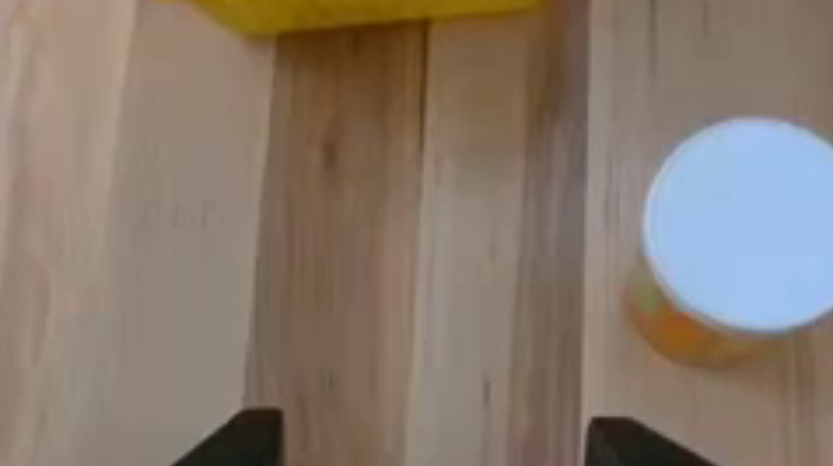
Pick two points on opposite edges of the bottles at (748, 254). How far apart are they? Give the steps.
Real size ≈ 4.6 cm
Endpoints: (690, 137), (789, 334)
Size in the image = √((789 − 690)² + (334 − 137)²) = 220 px
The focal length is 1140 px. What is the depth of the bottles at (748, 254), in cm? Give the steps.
Distance = focal length × real size ÷ size in the image = 1140 × 4.6 ÷ 220 = 23.8 cm
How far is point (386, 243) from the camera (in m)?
0.307
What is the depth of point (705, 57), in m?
0.308
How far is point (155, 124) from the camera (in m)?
0.324
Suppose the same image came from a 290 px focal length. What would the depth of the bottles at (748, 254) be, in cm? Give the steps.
Distance = focal length × real size ÷ size in the image = 290 × 4.6 ÷ 220 = 6.1 cm
